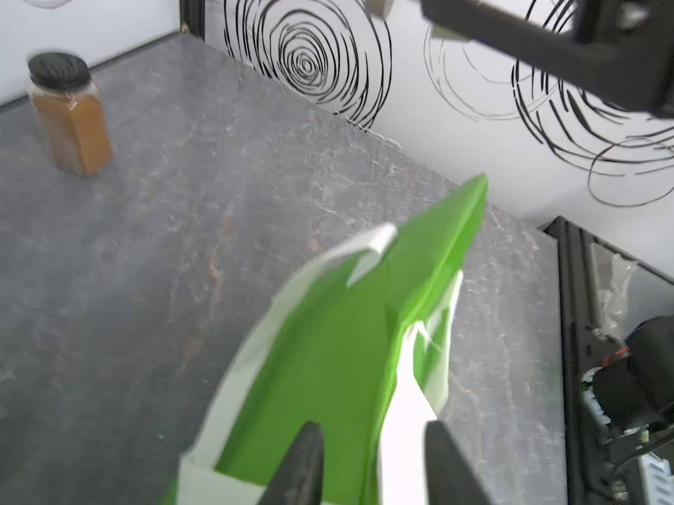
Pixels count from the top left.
does the gripper need to shift left to line up with the brown spice jar
Answer: yes
Measured only along the gripper's pointing direction, how far away from the fingertips is the brown spice jar, in millimeters? Roughly is fine. Number only.
Answer: 280
Hand frame: the brown spice jar's up/down offset from the tool axis, in millimeters? Roughly is fine.
Answer: 33 up
